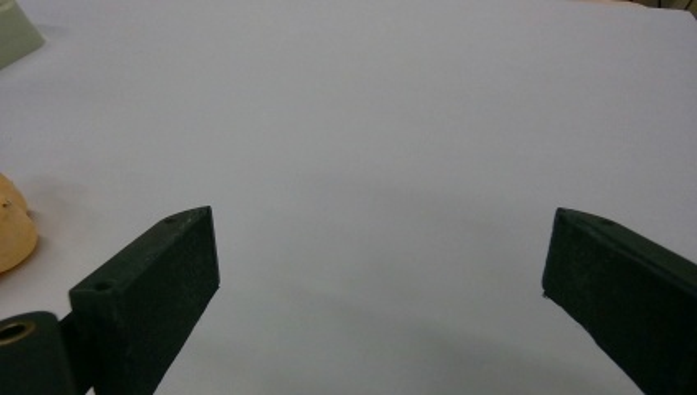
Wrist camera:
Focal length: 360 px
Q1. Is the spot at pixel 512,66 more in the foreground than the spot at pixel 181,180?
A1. no

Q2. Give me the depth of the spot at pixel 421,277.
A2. 14.0 centimetres

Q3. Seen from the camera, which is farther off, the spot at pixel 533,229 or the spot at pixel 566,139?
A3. the spot at pixel 566,139

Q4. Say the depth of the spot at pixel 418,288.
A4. 13.7 centimetres

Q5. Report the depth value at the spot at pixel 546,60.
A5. 24.9 centimetres

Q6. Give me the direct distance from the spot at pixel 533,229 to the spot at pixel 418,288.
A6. 5.9 centimetres

